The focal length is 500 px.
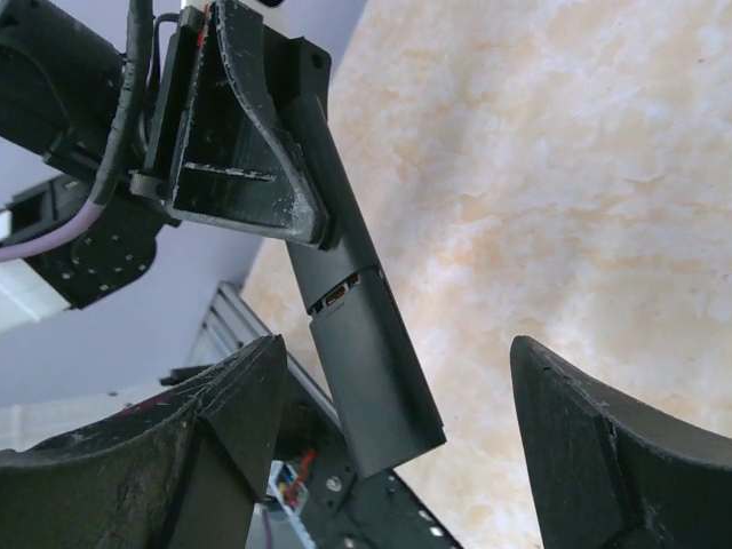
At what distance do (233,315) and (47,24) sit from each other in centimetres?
50.3

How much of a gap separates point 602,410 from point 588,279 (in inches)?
11.42

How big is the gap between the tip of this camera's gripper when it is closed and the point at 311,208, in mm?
66

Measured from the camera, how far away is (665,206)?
31.9cm

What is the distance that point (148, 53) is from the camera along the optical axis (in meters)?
0.200

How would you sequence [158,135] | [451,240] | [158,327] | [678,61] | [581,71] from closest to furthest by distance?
[158,135] → [678,61] → [581,71] → [451,240] → [158,327]

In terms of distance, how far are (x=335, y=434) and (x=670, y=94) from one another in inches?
16.40

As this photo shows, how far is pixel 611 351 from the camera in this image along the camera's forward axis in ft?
1.066

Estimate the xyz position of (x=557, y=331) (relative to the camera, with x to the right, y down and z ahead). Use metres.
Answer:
(0.143, 0.042, 0.357)

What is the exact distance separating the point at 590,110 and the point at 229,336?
1.799 ft

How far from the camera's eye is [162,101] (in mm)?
231

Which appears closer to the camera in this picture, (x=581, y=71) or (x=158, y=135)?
(x=158, y=135)

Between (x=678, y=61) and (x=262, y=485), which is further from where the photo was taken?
(x=678, y=61)

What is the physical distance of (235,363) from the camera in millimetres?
119

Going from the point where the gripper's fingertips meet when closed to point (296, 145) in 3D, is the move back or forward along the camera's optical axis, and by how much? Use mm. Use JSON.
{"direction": "forward", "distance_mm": 60}

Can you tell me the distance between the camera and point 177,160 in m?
0.225

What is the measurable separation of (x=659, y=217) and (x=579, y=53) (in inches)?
6.52

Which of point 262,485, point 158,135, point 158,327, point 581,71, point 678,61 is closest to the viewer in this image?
point 262,485

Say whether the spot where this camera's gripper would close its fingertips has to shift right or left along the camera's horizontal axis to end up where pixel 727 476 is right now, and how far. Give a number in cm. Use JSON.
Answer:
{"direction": "right", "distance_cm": 2.8}

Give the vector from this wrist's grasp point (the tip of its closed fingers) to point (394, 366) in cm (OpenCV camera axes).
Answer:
(0.1, 0.9, 1.7)

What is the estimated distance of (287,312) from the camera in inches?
24.61

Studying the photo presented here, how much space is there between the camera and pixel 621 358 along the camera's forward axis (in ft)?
1.046

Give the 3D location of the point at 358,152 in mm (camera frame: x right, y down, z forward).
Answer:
(-8, -145, 592)

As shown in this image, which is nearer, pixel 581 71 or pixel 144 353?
pixel 581 71

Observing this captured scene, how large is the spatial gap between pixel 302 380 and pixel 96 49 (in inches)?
15.26

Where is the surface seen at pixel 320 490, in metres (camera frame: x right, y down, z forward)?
(-0.044, 0.214, 0.494)

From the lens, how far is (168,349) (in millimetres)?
766
